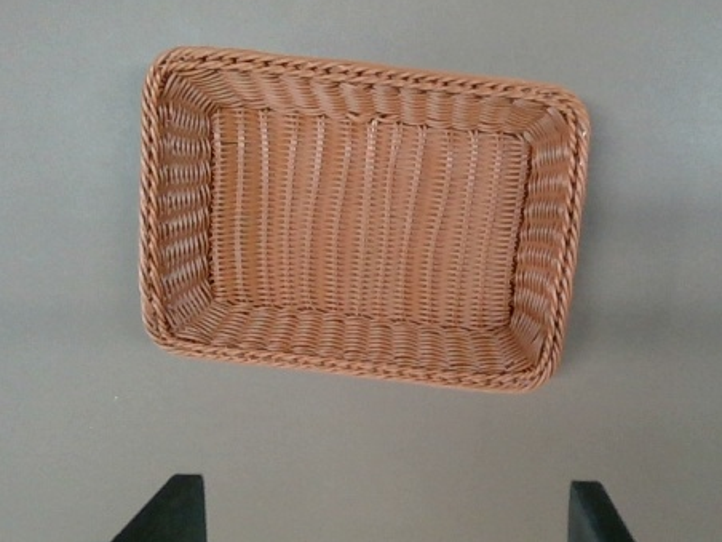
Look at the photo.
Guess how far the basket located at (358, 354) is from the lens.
51.9 centimeters.
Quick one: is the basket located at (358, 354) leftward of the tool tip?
Yes.
